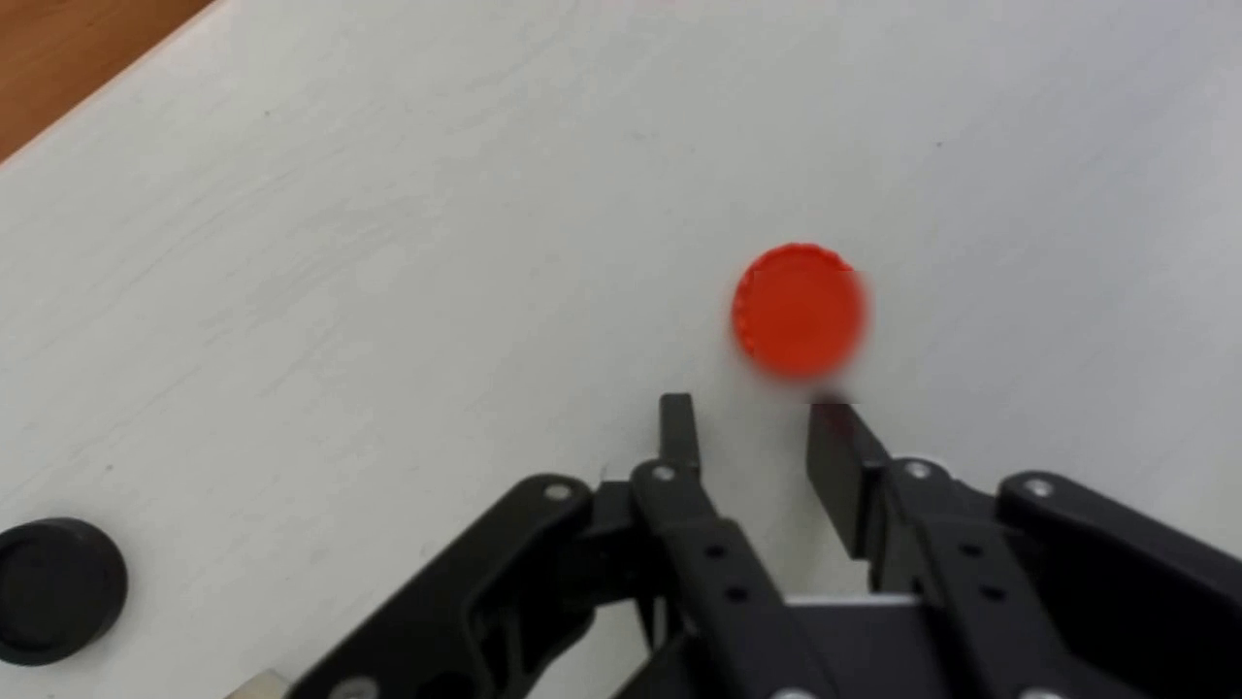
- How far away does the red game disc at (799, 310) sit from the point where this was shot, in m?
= 0.171
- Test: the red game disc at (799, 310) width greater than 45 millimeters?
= No
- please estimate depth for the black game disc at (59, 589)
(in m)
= 0.158
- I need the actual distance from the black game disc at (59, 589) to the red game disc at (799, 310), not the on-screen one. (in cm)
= 17.9
